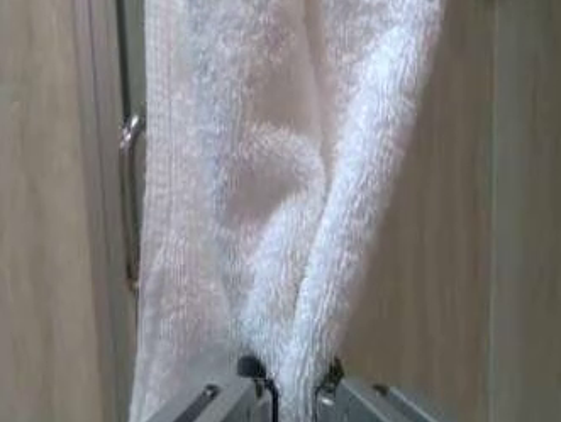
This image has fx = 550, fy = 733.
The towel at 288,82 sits 177 millimeters from the camera.
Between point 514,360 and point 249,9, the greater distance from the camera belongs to point 514,360.
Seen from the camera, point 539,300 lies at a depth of 1131 millimeters.
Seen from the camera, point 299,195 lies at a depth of 179 millimeters.
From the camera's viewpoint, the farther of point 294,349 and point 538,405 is point 538,405.
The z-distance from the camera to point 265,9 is 174 millimeters.
